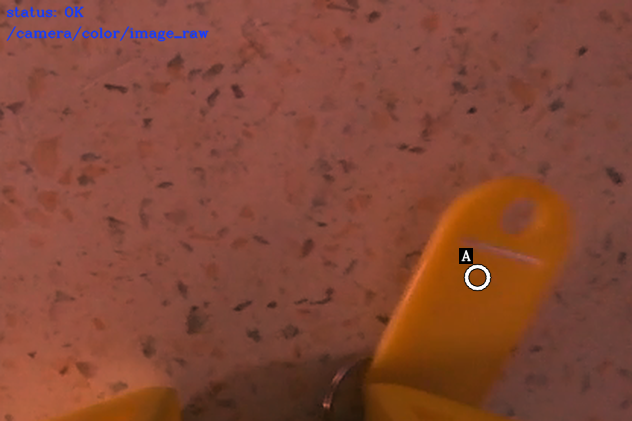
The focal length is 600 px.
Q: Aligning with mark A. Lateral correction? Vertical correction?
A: 3.2 cm to the right, then 2.0 cm up
